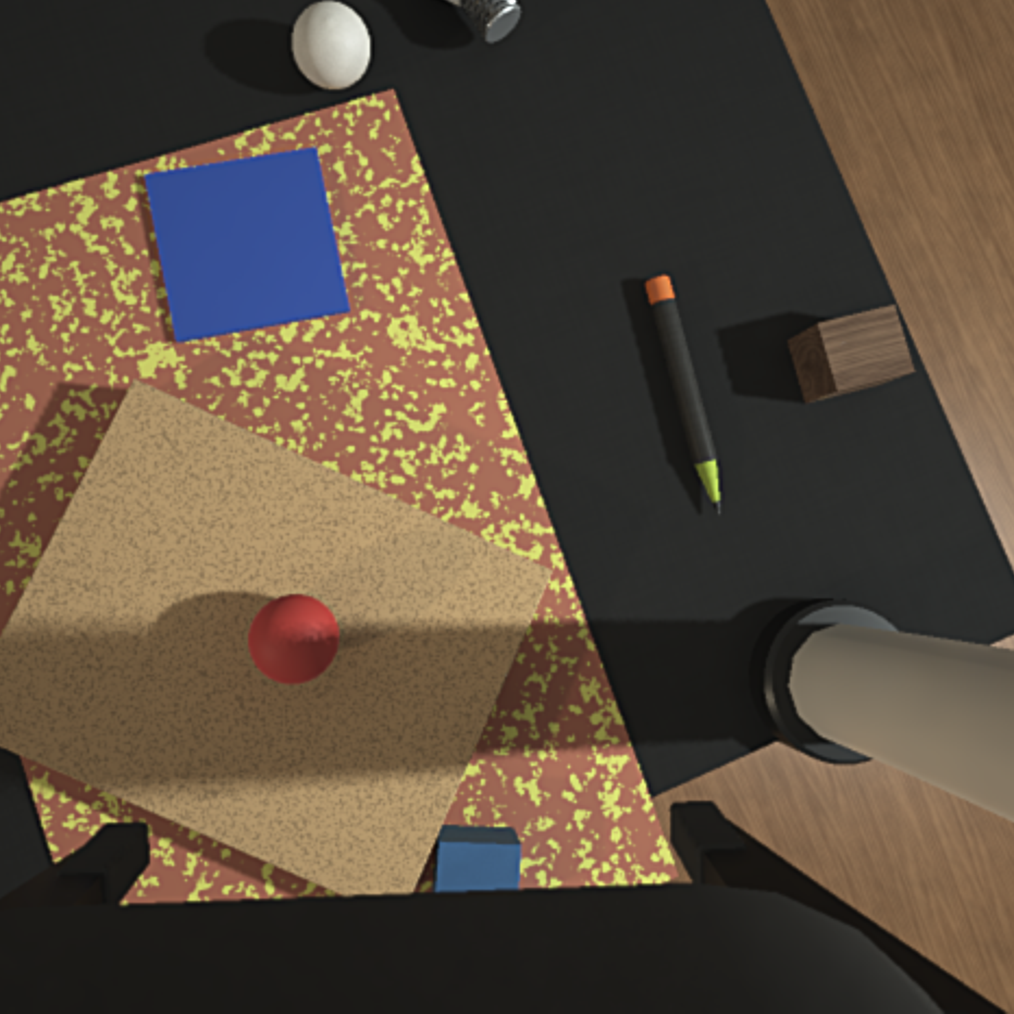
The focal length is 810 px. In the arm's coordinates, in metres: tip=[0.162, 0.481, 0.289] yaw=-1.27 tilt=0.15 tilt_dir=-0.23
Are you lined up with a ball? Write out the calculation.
Ball: at (294, 638)
Where the gripper would land: (404, 650)
Error right in the picture ~ -0.049 m
Error up in the picture ~ 0.011 m
Picture right, in the arm's axes = (cos(yaw), sin(yaw)) = (cos(-1.27), sin(-1.27)) = (0.296, -0.955)
Picture up, in the arm's axes = (-sin(yaw), cos(yaw)) = (0.955, 0.296)
Move = error right * picture right + error up * picture up = -0.049 * (0.296, -0.955) + 0.011 * (0.955, 0.296) = (-0.004, 0.050) m
Target = tip + move = (0.162, 0.481) + (-0.004, 0.050) = (0.158, 0.531) m
Distance to move = sqrt((-0.004)**2 + 0.050**2) = 0.050 m
Lined up (within 0.02 m)? 0.050 >= 0.02, so no
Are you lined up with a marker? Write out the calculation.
Marker: at (684, 384)
Where the gripper would land: (404, 650)
Error right in the picture ~ 0.163 m
Error up in the picture ~ 0.141 m
Picture right, in the arm's axes = (cos(yaw), sin(yaw)) = (cos(-1.27), sin(-1.27)) = (0.296, -0.955)
Picture up, in the arm's axes = (-sin(yaw), cos(yaw)) = (0.955, 0.296)
Move = error right * picture right + error up * picture up = 0.163 * (0.296, -0.955) + 0.141 * (0.955, 0.296) = (0.183, -0.114) m
Target = tip + move = (0.162, 0.481) + (0.183, -0.114) = (0.345, 0.367) m
Distance to move = sqrt(0.183**2 + (-0.114)**2) = 0.216 m
Lined up (within 0.02 m)? 0.216 >= 0.02, so no
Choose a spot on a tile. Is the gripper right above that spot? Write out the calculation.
Tile: at (246, 244)
Where the gripper would land: (404, 650)
Error right in the picture ~ -0.082 m
Error up in the picture ~ 0.224 m
Picture right, in the arm's axes = (cos(yaw), sin(yaw)) = (cos(-1.27), sin(-1.27)) = (0.296, -0.955)
Picture up, in the arm's axes = (-sin(yaw), cos(yaw)) = (0.955, 0.296)
Move = error right * picture right + error up * picture up = -0.082 * (0.296, -0.955) + 0.224 * (0.955, 0.296) = (0.190, 0.145) m
Target = tip + move = (0.162, 0.481) + (0.190, 0.145) = (0.352, 0.626) m
Distance to move = sqrt(0.190**2 + 0.145**2) = 0.239 m
Lined up (within 0.02 m)? 0.239 >= 0.02, so no
